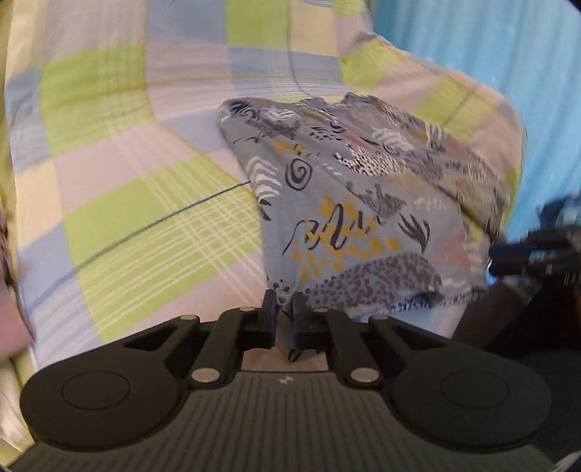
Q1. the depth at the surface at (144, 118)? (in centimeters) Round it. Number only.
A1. 34

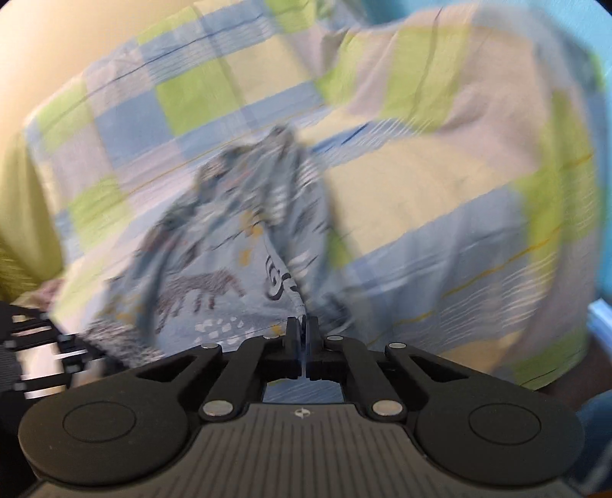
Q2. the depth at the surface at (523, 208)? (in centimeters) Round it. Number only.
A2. 19

